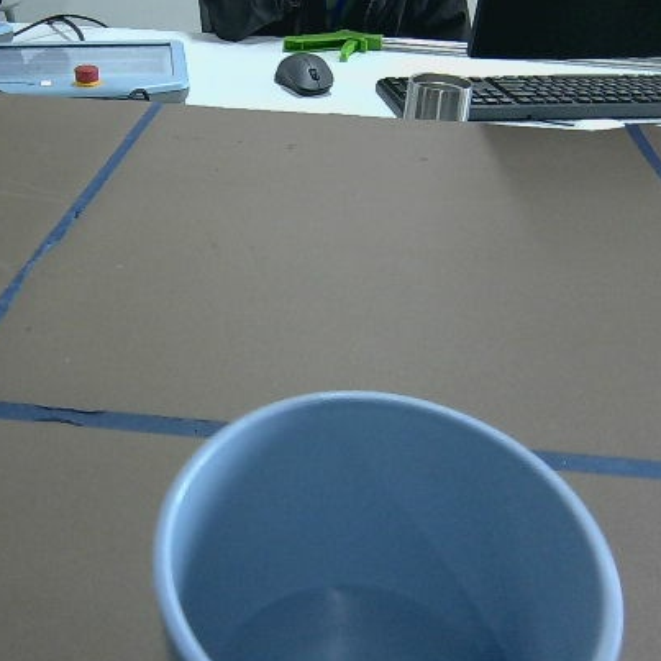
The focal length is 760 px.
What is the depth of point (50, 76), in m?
0.958
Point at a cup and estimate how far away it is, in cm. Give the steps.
Pixel: (437, 95)
Endpoints: (408, 95), (470, 99)
Apparent span = √((470 − 408)² + (99 − 95)²) = 62 px
True span ≈ 5.4 cm
Depth = focal length × true span ÷ apparent span = 760 × 5.4 ÷ 62 = 66.2 cm
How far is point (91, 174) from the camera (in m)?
0.527
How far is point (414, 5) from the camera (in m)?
1.328
